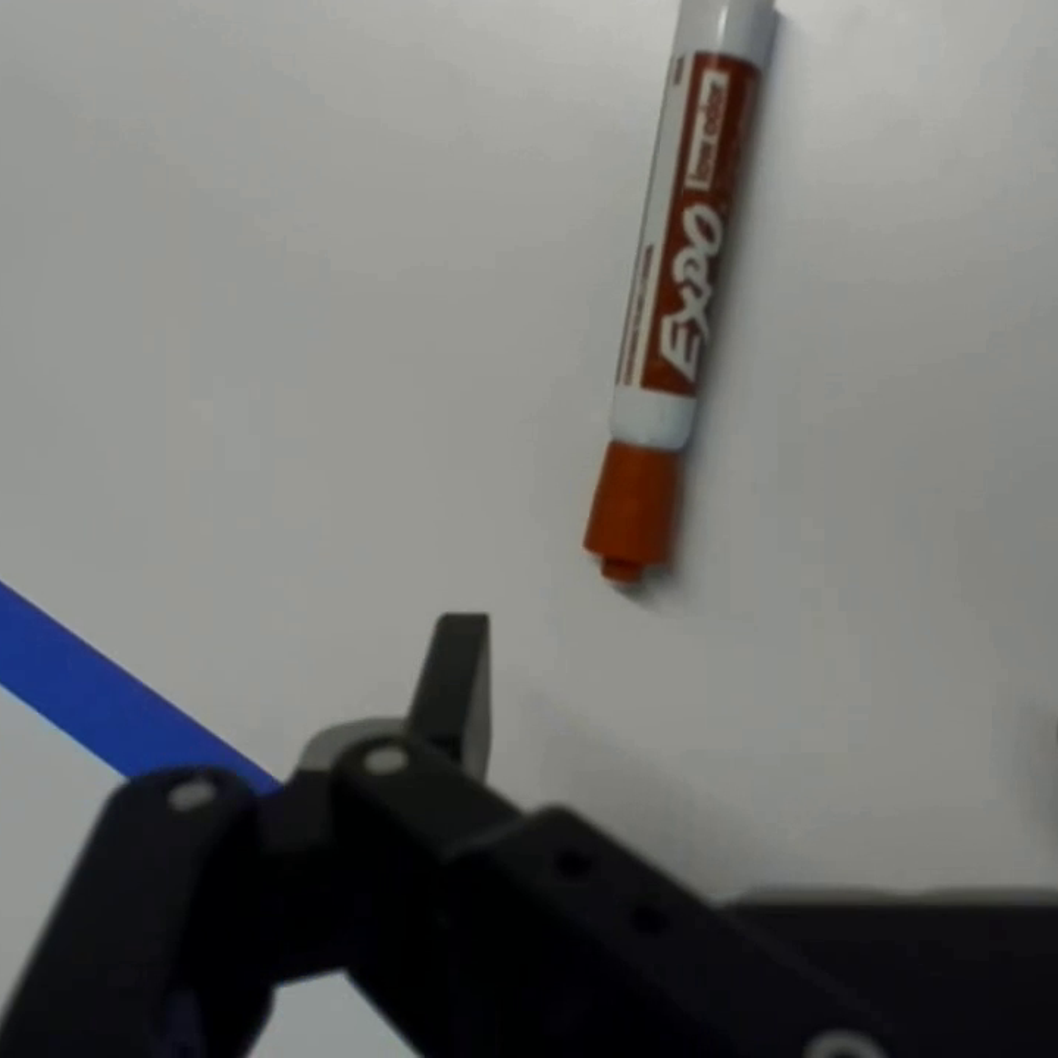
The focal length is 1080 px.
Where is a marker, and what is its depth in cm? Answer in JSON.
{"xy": [692, 210], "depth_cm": 20.5}
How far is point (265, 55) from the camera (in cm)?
24.2
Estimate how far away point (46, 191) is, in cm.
25.9
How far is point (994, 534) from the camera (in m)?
0.213
